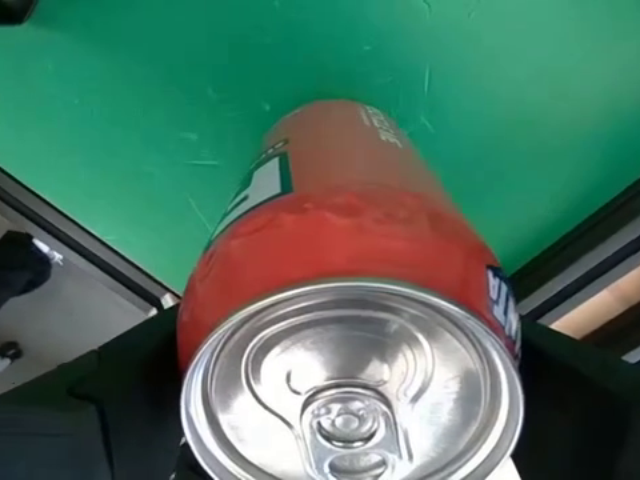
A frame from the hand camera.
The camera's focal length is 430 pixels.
Q: Need depth of the spot at pixel [607, 44] from the camera.
A: 6.3 inches
Q: Need depth of the spot at pixel [470, 63] from the camera.
A: 6.4 inches
Q: Need depth of the red can at [352, 307] from the camera.
A: 2.6 inches
Q: Need depth of the spot at pixel [150, 210] from the camera.
A: 7.5 inches
Q: Need depth of the spot at pixel [110, 76] from the camera.
A: 6.4 inches
Q: Need depth of the spot at pixel [442, 156] from the camera.
A: 7.1 inches
Q: Which is closer: the spot at pixel [87, 460], the spot at pixel [192, 222]?
A: the spot at pixel [87, 460]
Q: So how far is the spot at pixel [192, 222] from the red can at [352, 307]?
A: 5.7 inches
